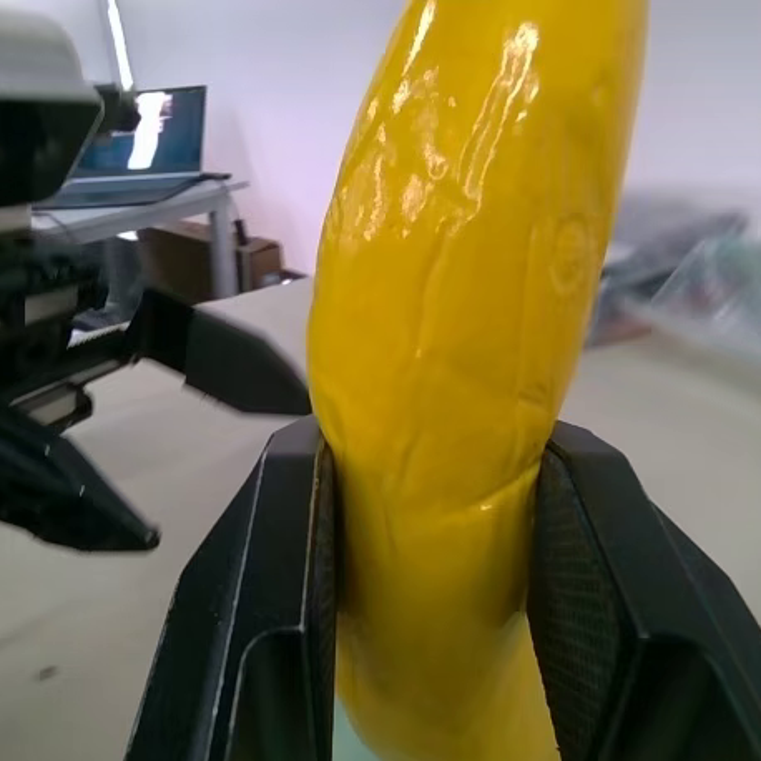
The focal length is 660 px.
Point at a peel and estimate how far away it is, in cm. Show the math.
Pixel: (467, 316)
Edges: (308, 370), (560, 401)
Size in the image = √((560 − 308)² + (401 − 370)²) = 254 px
True size ≈ 2.8 cm
Distance from the camera = focal length × true size ÷ size in the image = 660 × 2.8 ÷ 254 = 7.3 cm
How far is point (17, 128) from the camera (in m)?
0.162
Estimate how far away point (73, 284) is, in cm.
19.0
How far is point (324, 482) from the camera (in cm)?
7.2
